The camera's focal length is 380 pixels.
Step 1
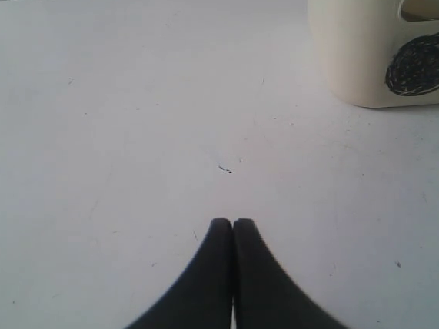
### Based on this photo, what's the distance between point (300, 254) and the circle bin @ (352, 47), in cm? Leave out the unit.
18.5

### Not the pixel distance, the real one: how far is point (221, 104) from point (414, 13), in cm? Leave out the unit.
19.7

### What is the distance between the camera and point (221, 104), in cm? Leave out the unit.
40.5

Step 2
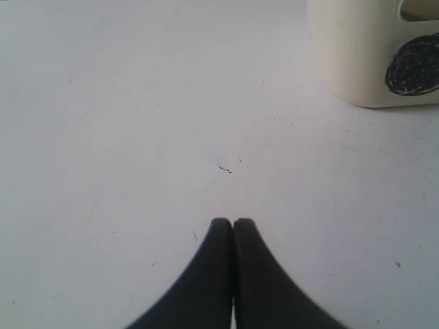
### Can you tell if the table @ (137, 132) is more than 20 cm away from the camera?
yes

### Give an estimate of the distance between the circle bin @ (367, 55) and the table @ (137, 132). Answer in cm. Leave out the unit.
22.2

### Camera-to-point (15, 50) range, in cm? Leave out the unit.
53.0

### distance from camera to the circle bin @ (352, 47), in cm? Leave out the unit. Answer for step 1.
32.7

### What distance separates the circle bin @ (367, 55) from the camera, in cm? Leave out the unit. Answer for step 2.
31.3

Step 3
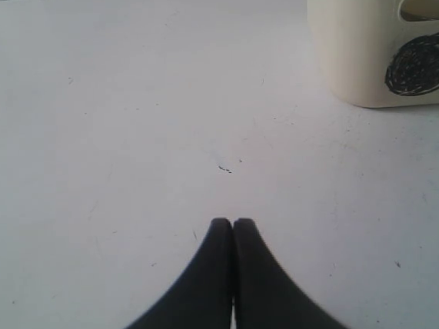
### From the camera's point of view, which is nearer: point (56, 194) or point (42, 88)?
point (56, 194)

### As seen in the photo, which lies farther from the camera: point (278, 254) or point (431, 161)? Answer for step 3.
point (431, 161)

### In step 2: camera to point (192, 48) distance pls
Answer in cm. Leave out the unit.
48.4

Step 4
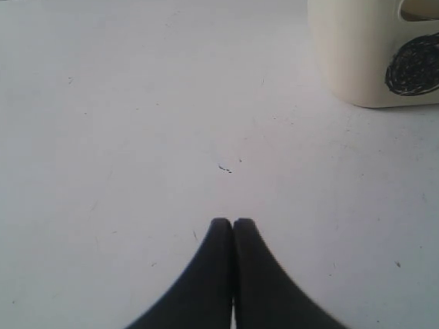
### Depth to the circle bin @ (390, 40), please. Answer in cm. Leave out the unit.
29.6

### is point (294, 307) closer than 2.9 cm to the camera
no

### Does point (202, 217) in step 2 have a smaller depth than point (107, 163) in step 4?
yes

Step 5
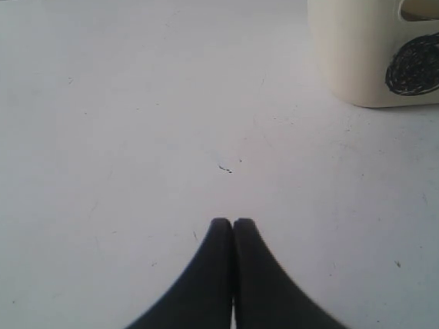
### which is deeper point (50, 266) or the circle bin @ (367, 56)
circle bin @ (367, 56)

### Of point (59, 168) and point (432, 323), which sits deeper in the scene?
point (59, 168)

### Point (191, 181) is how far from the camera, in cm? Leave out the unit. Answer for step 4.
31.6

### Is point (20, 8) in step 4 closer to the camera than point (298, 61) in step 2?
no

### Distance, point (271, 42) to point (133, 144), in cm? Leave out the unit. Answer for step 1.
23.6

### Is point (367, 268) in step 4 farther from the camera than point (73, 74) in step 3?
no

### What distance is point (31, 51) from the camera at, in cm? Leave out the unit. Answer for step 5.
52.3

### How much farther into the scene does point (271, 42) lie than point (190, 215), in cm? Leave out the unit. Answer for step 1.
18.4

